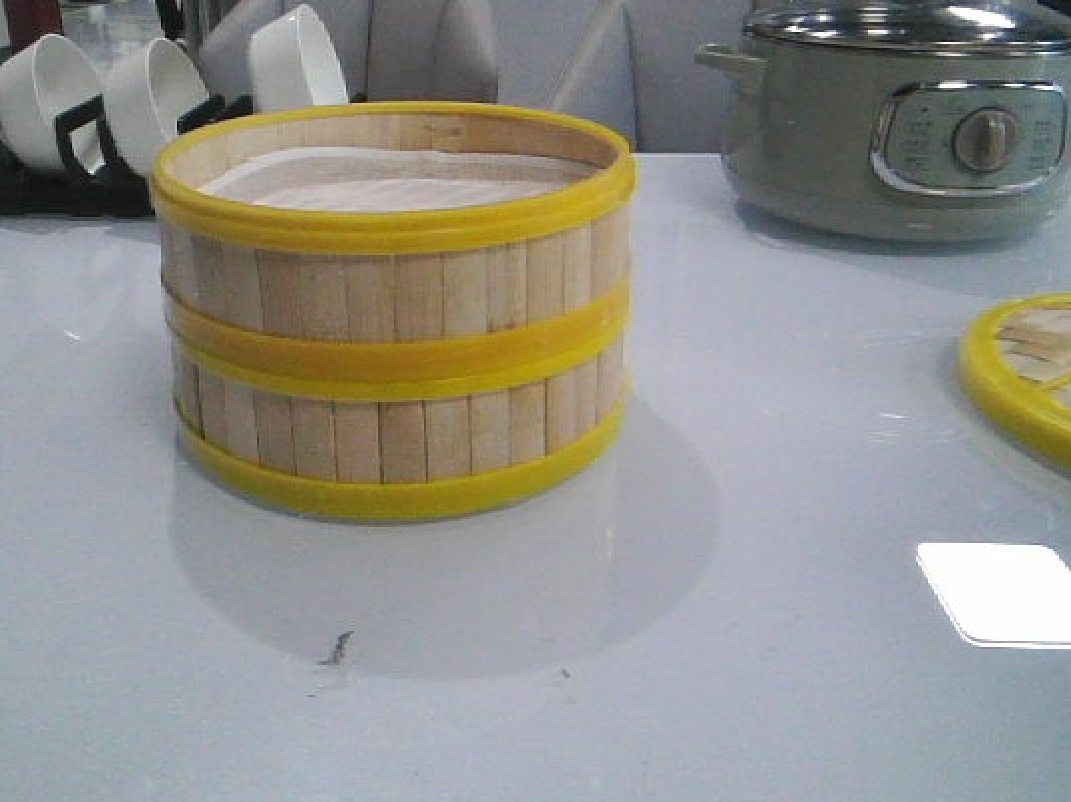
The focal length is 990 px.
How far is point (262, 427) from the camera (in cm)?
40.0
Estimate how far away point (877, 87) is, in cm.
64.1
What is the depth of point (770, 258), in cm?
69.7
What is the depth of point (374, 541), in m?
0.40
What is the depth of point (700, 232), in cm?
74.8
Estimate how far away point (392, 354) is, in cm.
37.6
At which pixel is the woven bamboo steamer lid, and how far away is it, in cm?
(1039, 362), 47.6 cm
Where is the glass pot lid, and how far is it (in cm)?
(919, 3), 69.7 cm
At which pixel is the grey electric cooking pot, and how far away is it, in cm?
(826, 141), 66.8 cm
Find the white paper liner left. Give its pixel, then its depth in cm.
(330, 175), 54.1 cm
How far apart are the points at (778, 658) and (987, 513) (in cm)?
13.7
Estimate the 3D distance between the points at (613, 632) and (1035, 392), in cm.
25.0
